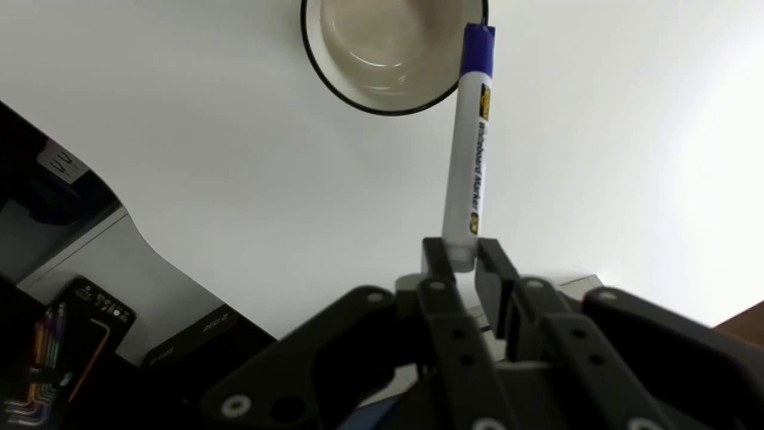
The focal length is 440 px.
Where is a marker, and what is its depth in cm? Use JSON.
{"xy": [468, 156], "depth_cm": 17.4}
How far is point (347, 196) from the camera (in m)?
0.377
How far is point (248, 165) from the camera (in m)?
0.353
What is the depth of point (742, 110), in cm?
37.0
